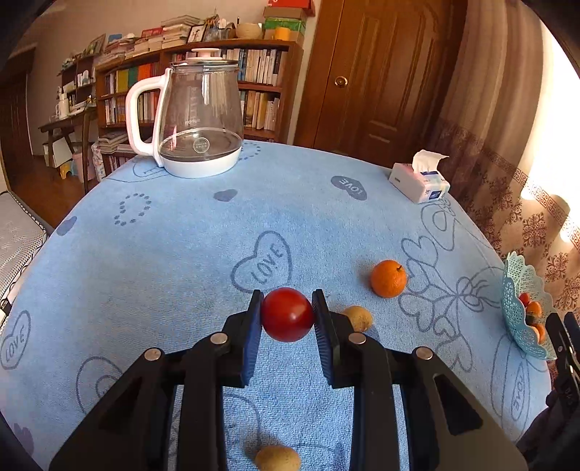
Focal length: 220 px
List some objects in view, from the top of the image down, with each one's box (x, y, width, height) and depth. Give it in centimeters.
wooden bookshelf: [95, 39, 208, 104], 97.2 cm
glass electric kettle: [126, 48, 117, 130], 28.3 cm
book: [244, 91, 12, 37], 103.4 cm
book: [256, 93, 12, 36], 103.3 cm
white tissue box: [389, 163, 61, 40], 36.2 cm
small brown potato: [343, 305, 30, 28], 16.9 cm

